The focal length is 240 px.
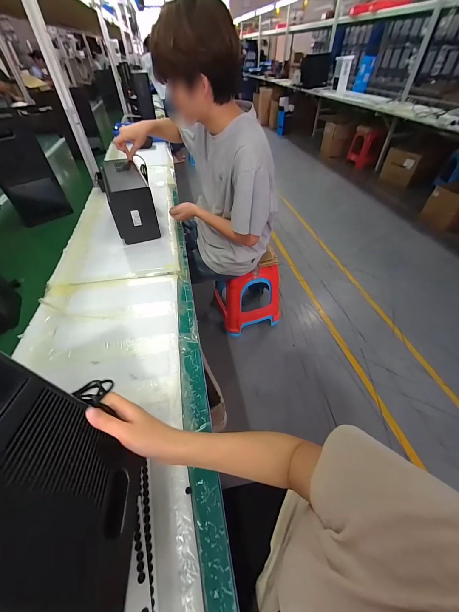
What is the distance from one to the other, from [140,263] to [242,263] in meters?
0.41

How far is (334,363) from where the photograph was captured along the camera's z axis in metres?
1.37

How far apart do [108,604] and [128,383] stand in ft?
1.11

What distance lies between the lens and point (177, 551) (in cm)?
35.3

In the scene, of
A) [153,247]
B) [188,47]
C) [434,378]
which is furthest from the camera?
[434,378]

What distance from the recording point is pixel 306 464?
1.193 ft

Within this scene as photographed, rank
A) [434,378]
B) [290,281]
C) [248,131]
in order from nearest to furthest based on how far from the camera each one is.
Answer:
[248,131], [434,378], [290,281]

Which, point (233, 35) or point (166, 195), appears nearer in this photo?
point (233, 35)

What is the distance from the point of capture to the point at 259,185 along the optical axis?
78.5 centimetres

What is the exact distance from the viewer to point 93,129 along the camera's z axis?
168.2cm

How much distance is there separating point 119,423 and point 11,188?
115.0 centimetres

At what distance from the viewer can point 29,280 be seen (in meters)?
1.20

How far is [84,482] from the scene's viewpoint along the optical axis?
0.27 metres

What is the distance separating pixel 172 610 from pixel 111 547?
169 mm

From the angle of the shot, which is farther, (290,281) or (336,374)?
(290,281)

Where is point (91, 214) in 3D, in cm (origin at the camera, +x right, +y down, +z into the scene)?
(-59.7, -39.4, 104.4)

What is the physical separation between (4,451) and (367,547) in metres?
0.34

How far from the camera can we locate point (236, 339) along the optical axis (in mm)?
1544

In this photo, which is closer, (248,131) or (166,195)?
(248,131)

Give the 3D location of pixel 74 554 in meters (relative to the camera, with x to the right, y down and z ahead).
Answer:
(-0.151, 0.243, 0.236)

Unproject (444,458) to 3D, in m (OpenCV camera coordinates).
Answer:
(0.964, 0.684, 1.080)

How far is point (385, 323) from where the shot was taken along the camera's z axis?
147.8 centimetres

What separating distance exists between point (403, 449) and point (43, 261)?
1.94m
